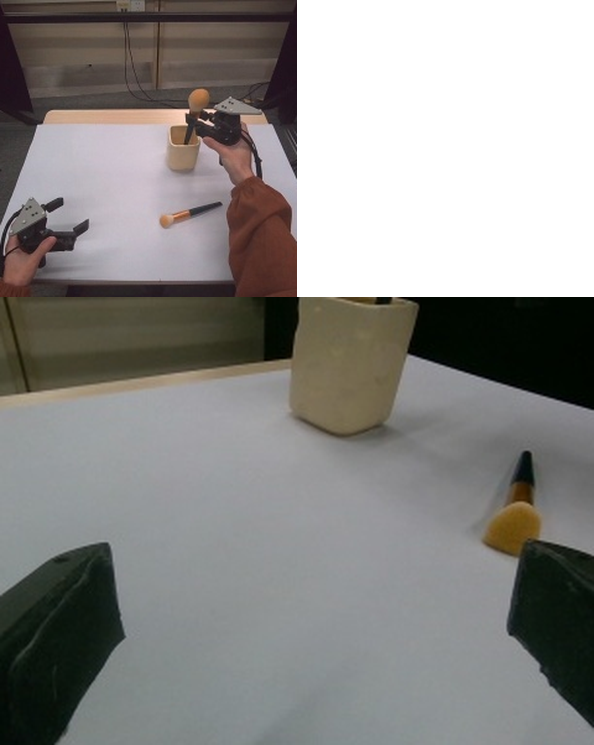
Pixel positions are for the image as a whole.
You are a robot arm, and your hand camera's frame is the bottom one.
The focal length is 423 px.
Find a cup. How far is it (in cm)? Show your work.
Pixel: (350, 362)
Endpoints: (291, 358), (402, 370)
Span in pixels = sqrt((402 - 291)**2 + (370 - 358)**2) = 112 px
Real span ~ 9.8 cm
Distance from the camera = focal length * real span / span in pixels = 423 * 9.8 / 112 = 37.0 cm
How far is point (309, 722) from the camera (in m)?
0.161
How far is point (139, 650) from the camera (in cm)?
18.0
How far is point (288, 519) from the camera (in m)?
0.269
